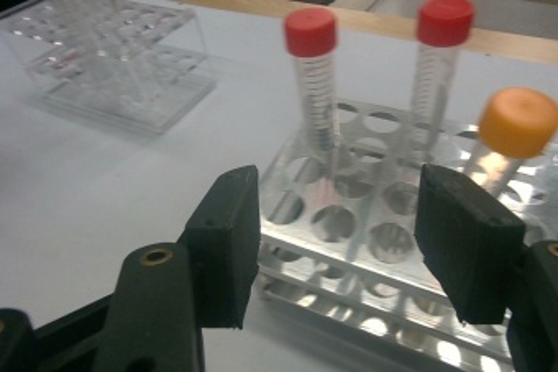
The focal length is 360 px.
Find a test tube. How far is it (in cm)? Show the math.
Pixel: (519, 122)
Edges: (480, 117), (535, 156)
Size in the image = √((535 − 480)² + (156 − 117)²) = 67 px
Actual size ≈ 1.9 cm
Distance = focal length × actual size ÷ size in the image = 360 × 1.9 ÷ 67 = 10.2 cm
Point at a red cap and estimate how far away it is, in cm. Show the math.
Pixel: (309, 22)
Edges: (286, 32), (335, 32)
Size in the image = 335 − 286 = 49 px
Actual size ≈ 1.9 cm
Distance = focal length × actual size ÷ size in the image = 360 × 1.9 ÷ 49 = 14.0 cm
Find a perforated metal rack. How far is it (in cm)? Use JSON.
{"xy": [343, 267], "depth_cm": 13.8}
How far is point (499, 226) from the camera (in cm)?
7.3
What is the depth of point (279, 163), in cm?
17.3
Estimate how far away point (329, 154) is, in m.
0.173
